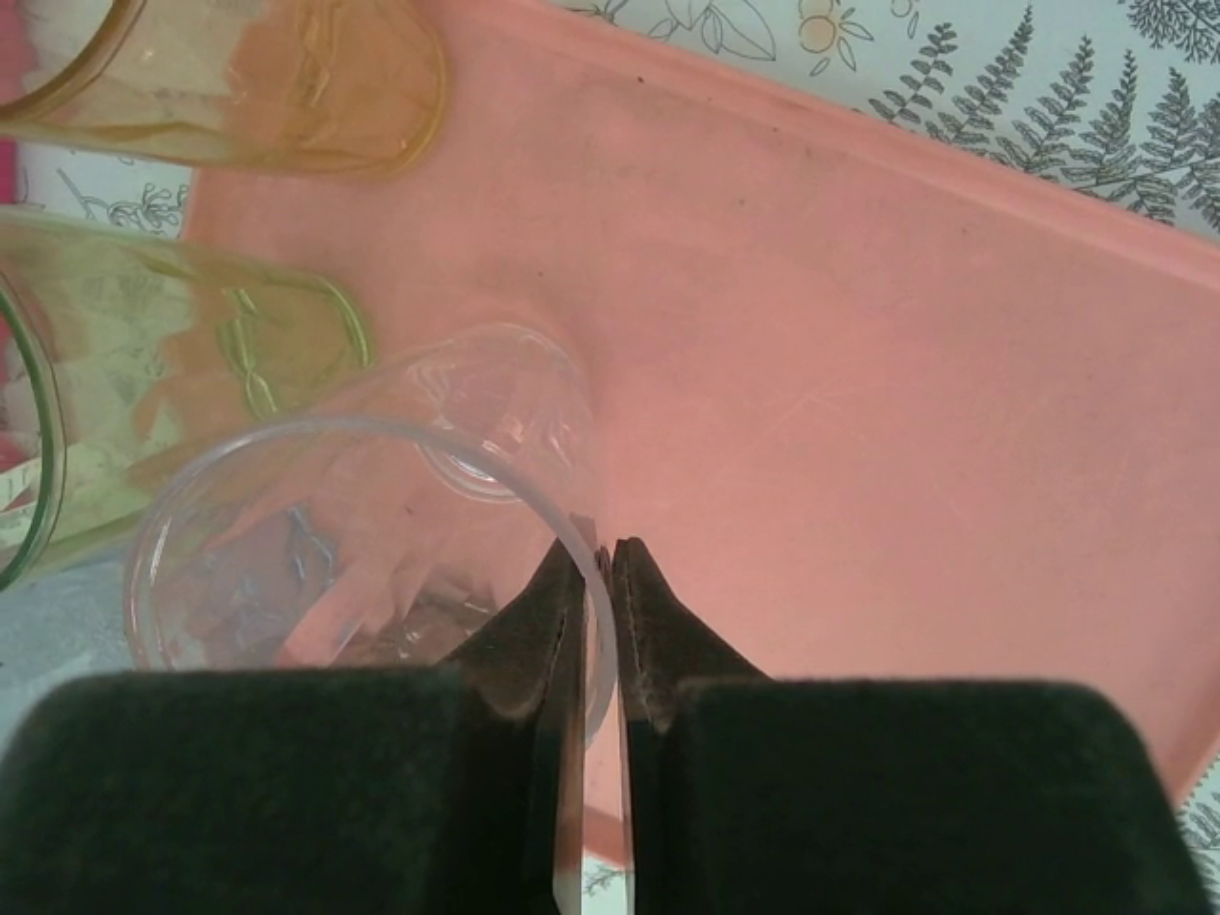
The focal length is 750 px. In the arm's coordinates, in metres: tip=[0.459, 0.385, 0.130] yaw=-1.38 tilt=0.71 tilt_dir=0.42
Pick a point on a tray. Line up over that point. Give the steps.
Tray: pixel (908, 380)
Spot straight below the gripper: (674, 454)
Error right in the picture: about 0.074 m
Error up in the picture: about 0.026 m
Picture right, in the arm's axes = (cos(yaw), sin(yaw)) = (cos(-1.38), sin(-1.38)) = (0.190, -0.982)
Picture up, in the arm's axes = (-sin(yaw), cos(yaw)) = (0.982, 0.190)
Move = error right * picture right + error up * picture up = 0.074 * (0.190, -0.982) + 0.026 * (0.982, 0.190) = (0.040, -0.068) m
Target = tip + move = (0.459, 0.385) + (0.040, -0.068) = (0.499, 0.317) m
Distance to move = sqrt(0.040^2 + (-0.068)^2) = 0.079 m
Lined up before moving (within 0.02 m)? 0.079 >= 0.02, so no
